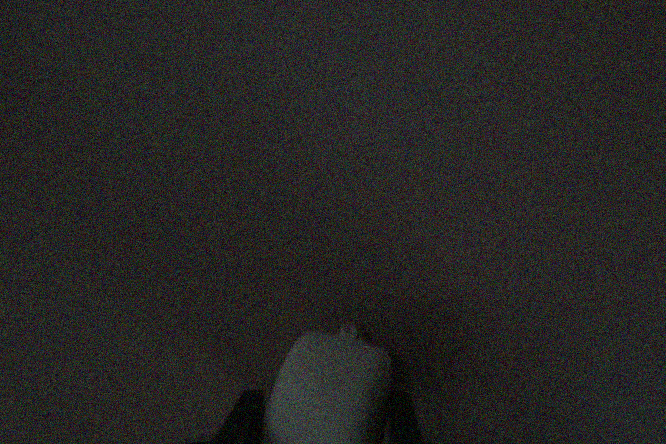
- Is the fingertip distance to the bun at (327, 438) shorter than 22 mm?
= nope
